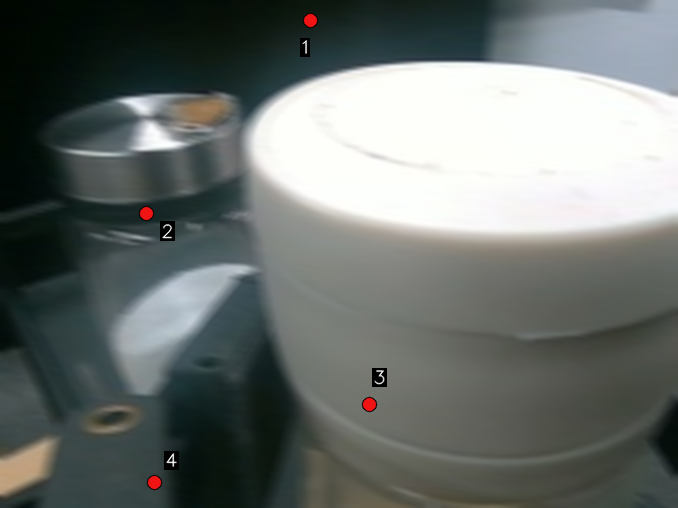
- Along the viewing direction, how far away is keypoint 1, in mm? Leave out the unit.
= 1391
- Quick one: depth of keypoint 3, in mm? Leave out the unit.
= 64
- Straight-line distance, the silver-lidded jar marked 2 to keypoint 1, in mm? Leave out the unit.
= 1298
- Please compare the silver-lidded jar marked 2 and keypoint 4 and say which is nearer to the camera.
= keypoint 4
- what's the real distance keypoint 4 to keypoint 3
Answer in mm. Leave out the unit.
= 23
